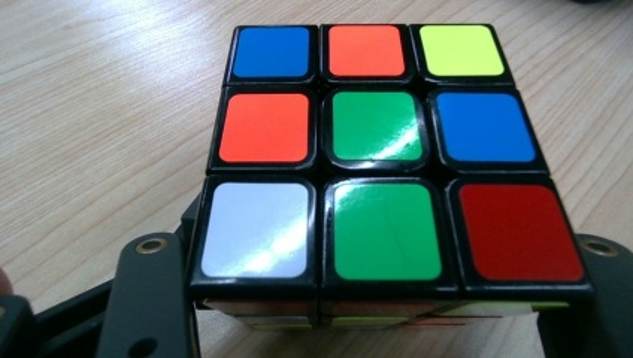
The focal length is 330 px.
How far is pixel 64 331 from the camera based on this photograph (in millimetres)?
65

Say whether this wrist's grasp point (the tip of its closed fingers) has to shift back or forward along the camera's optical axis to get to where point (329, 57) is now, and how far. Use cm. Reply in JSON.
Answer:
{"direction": "back", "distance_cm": 3.8}

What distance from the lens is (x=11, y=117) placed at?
0.427 feet

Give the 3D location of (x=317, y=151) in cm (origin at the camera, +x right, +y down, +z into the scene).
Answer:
(0.0, -0.5, 6.3)

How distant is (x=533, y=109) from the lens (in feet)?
0.426

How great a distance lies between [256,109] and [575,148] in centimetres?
12.3

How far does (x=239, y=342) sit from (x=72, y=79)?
0.133 meters

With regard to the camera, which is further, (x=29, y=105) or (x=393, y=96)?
(x=29, y=105)

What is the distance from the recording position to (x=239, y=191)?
0.059 metres

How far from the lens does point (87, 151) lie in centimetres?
12.2

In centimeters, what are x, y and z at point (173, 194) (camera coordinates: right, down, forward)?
(-5.0, 0.5, 11.3)

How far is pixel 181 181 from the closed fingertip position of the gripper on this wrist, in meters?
0.058

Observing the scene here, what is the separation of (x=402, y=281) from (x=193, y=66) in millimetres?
132

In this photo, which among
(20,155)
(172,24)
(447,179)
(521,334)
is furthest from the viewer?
(172,24)

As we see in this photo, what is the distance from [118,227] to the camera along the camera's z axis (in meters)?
0.107

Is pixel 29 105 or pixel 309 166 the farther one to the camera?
pixel 29 105

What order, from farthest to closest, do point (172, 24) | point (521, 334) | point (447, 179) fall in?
point (172, 24)
point (521, 334)
point (447, 179)

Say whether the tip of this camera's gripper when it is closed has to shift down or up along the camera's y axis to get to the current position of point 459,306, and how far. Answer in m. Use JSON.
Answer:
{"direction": "down", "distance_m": 0.020}

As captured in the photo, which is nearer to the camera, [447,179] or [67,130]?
[447,179]

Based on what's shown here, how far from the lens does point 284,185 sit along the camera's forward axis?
60 millimetres

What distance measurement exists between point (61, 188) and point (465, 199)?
0.428 ft

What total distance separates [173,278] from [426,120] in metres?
0.059

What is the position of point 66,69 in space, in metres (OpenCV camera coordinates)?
(-0.111, -0.049, 0.143)

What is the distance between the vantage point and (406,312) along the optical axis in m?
0.061

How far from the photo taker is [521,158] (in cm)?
6.0

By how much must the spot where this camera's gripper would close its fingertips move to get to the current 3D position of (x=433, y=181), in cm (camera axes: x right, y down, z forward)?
(1.3, -0.1, -4.8)

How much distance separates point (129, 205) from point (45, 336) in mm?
54
